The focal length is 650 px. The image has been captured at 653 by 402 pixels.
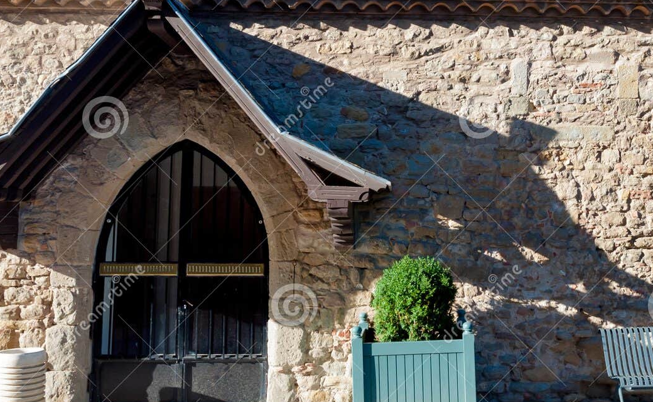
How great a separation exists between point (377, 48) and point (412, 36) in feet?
1.18

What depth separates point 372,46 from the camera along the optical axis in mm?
6303

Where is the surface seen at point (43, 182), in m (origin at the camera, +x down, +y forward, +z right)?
(-0.16, 6.12, -2.52)

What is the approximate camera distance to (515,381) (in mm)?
5814

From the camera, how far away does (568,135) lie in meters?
6.06

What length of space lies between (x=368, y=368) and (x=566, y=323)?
2.10m

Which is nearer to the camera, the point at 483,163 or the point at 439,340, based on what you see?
the point at 439,340

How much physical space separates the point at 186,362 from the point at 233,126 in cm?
221

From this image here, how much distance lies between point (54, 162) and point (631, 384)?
528cm

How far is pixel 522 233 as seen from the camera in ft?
19.6

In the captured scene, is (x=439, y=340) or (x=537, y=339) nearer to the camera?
(x=439, y=340)

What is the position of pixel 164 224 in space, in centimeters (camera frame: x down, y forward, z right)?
(22, 628, -150)

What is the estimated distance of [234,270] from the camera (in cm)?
614

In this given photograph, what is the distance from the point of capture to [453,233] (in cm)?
599

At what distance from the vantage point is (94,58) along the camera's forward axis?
204 inches

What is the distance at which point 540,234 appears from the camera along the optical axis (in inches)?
234

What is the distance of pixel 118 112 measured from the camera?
6142 millimetres

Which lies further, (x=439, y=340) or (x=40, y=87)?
(x=40, y=87)

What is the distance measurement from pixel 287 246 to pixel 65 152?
209 cm

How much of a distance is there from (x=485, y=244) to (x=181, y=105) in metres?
3.07

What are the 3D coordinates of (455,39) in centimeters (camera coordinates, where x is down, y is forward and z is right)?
(-156, 625, 125)
